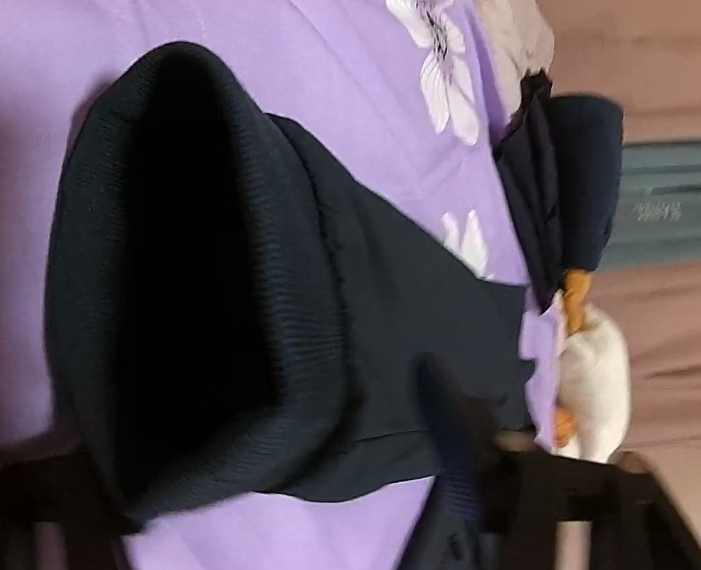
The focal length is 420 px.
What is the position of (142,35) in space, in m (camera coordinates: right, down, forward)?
(-0.062, -0.075, 0.098)

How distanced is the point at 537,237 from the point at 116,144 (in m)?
0.641

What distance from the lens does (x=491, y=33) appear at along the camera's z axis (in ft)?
1.777

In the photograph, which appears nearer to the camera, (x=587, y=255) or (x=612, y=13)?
(x=587, y=255)

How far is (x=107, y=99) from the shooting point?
8.4 cm

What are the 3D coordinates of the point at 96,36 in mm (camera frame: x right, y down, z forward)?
(-69, -68, 85)

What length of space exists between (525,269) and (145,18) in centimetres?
65.7

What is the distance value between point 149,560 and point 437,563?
11.80 inches

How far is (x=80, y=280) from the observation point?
0.277 ft

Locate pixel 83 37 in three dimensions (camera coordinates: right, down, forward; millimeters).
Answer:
(-71, -66, 81)

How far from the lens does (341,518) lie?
19.0cm

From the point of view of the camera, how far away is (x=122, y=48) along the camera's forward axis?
0.093m

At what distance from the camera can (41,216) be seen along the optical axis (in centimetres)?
7.7

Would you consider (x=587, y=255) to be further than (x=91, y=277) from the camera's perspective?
Yes

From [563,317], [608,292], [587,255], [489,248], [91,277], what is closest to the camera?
[91,277]

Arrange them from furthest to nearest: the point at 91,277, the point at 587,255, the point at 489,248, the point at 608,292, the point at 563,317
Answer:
the point at 608,292 → the point at 563,317 → the point at 587,255 → the point at 489,248 → the point at 91,277

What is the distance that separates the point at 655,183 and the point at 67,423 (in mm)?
1601

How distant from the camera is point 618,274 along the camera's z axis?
134.1 cm

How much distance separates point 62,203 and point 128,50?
5.1cm

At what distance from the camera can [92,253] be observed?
0.285 feet

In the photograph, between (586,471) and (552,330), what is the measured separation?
0.811 m

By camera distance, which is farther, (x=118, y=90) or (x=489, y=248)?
(x=489, y=248)

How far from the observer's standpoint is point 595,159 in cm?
56.8
